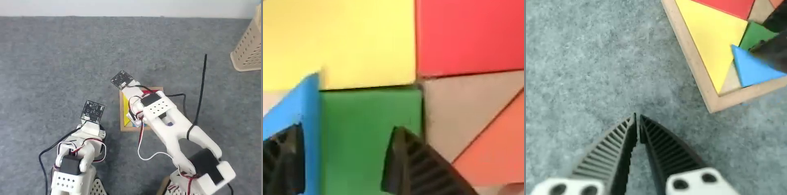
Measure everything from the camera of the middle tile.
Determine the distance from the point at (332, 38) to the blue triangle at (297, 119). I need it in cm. 2.5 centimetres
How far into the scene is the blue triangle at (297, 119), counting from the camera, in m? 0.125 metres
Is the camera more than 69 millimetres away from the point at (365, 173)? yes
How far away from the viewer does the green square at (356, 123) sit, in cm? 13.6 centimetres
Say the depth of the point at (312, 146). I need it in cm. 13.0 centimetres
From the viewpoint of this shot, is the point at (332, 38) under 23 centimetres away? yes
